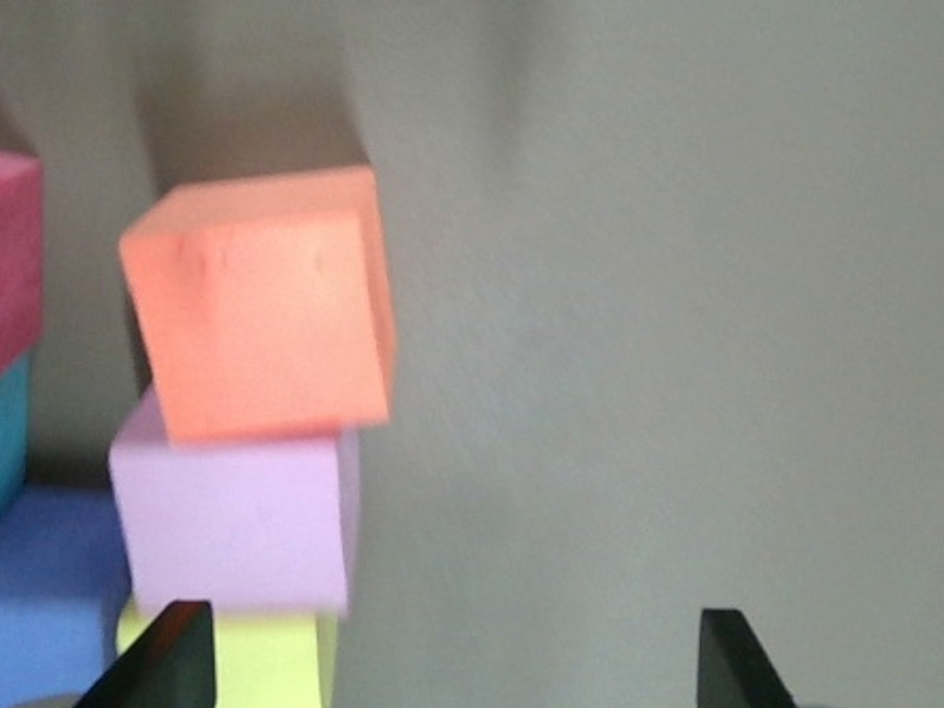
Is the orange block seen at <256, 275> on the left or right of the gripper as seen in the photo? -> left
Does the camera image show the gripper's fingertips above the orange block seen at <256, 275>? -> no
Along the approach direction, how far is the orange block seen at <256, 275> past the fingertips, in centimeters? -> about 4.9 centimeters
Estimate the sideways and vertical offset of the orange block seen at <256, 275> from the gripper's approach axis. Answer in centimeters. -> 5.4 centimeters to the left; 7.4 centimeters up
